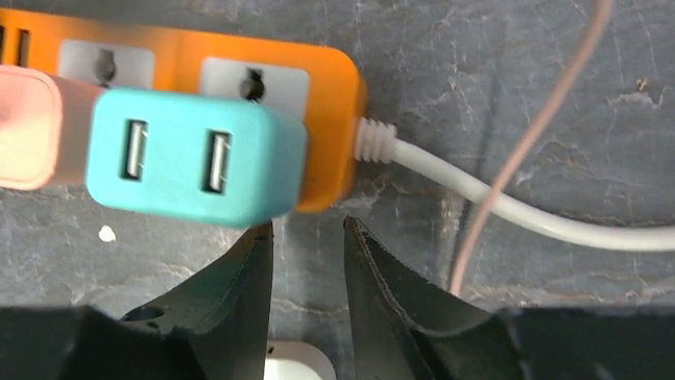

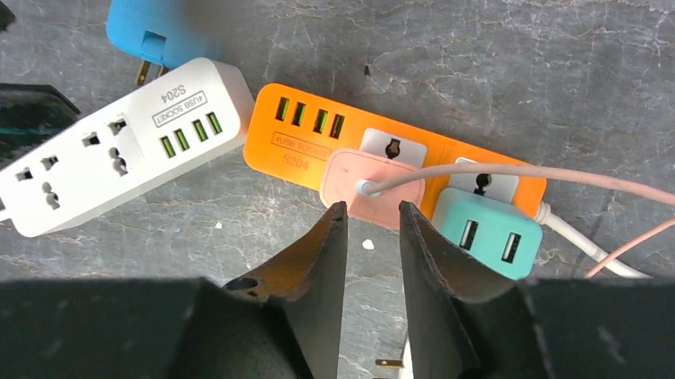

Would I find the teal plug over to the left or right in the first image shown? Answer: Left.
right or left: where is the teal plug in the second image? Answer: Right.
